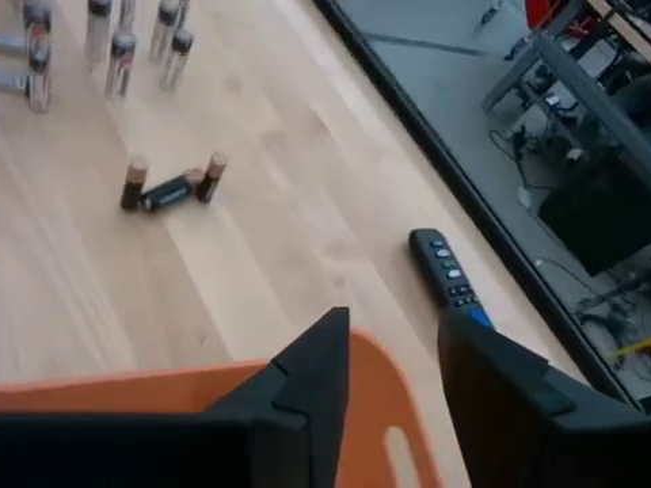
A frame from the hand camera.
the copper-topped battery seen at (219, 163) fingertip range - 20.8 centimetres
